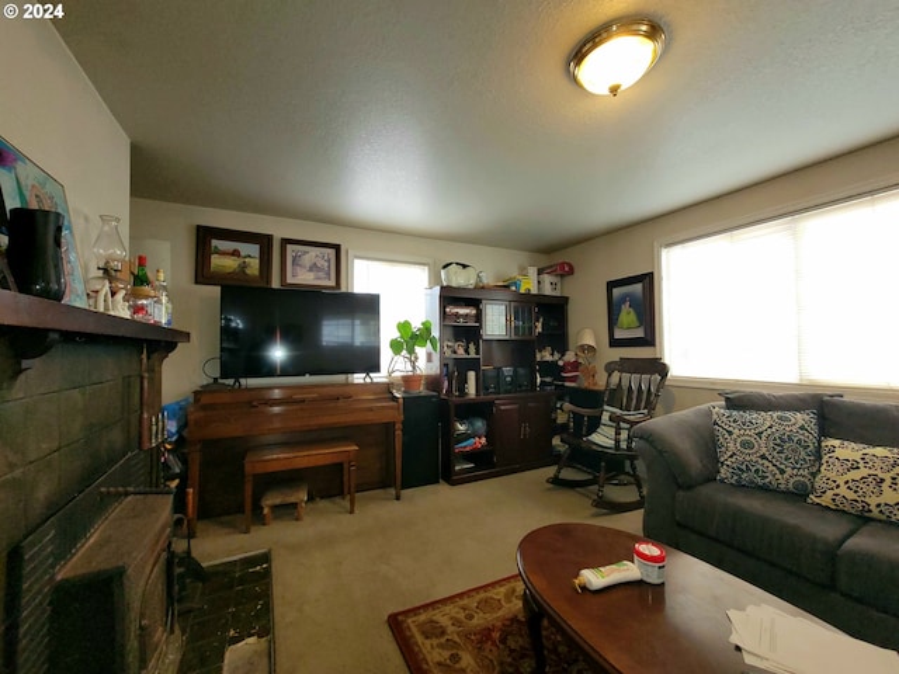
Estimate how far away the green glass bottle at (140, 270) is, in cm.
175.9
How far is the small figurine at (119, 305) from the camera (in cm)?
147.0
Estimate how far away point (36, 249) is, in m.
0.827
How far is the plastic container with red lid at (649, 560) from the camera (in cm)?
118.4
